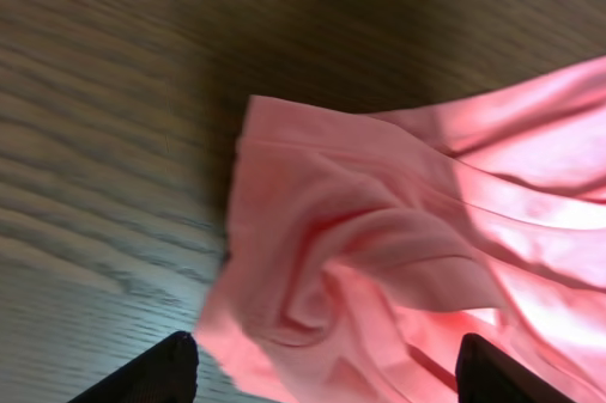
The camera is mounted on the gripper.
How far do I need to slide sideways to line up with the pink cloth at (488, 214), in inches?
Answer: Best guess: 3 inches to the right.
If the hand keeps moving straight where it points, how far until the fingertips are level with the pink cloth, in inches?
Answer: Around 4 inches to go.
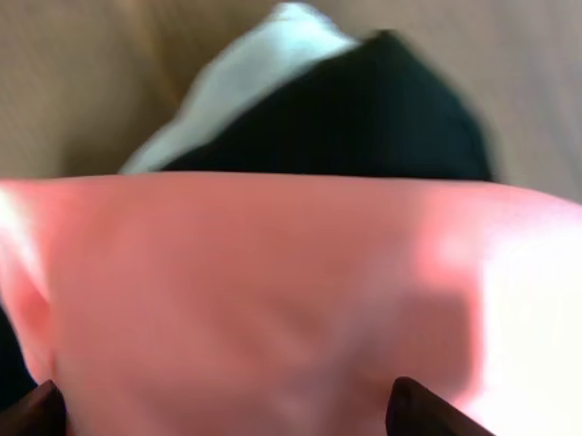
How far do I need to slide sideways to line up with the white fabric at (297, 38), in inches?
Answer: Best guess: 1 inch to the right.
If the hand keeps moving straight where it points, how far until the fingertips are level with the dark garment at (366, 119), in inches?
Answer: Around 3 inches to go.
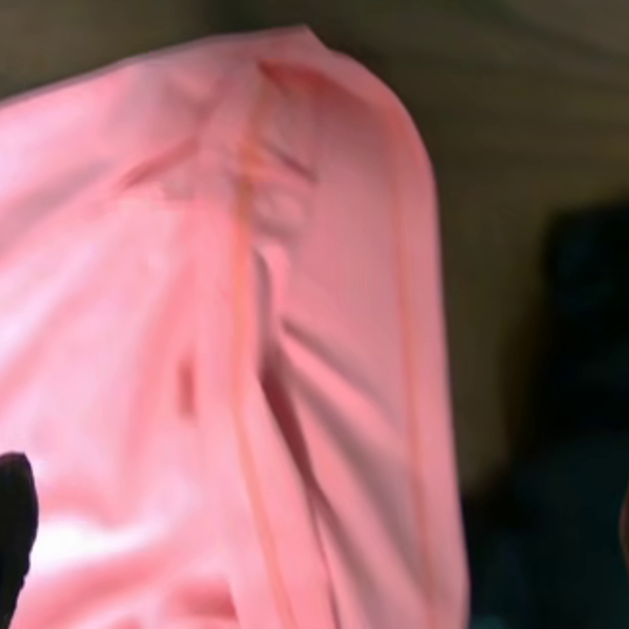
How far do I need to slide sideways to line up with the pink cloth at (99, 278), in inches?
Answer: Best guess: 3 inches to the left.
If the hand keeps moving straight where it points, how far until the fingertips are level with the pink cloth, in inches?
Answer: Around 5 inches to go.
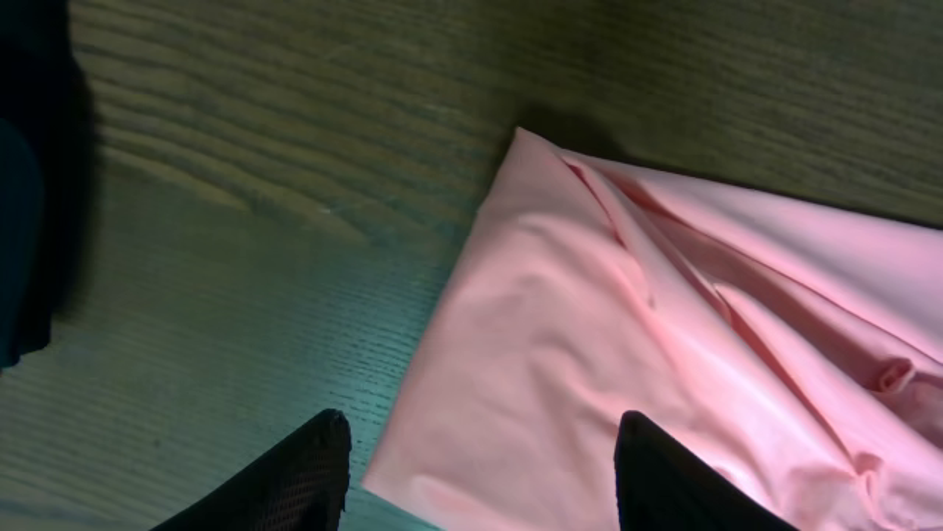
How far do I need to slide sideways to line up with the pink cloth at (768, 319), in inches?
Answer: Best guess: 5 inches to the right.
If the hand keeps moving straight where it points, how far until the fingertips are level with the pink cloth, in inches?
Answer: Around 4 inches to go.
